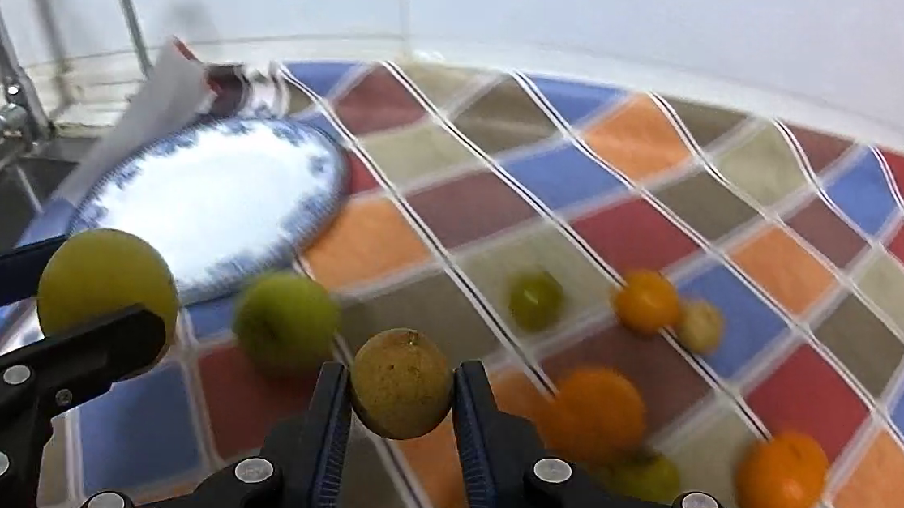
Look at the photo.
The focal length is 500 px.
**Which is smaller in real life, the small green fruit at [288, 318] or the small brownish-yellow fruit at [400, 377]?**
The small brownish-yellow fruit.

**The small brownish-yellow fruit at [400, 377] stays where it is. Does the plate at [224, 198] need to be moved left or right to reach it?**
Right.

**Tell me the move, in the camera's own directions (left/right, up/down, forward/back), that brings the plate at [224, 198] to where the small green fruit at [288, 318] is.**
Right: 0.079 m, then down: 0.064 m, then back: 0.137 m.

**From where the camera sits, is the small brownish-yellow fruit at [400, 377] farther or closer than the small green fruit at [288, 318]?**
Closer.

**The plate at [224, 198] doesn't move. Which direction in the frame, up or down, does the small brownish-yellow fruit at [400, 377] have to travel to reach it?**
Up.

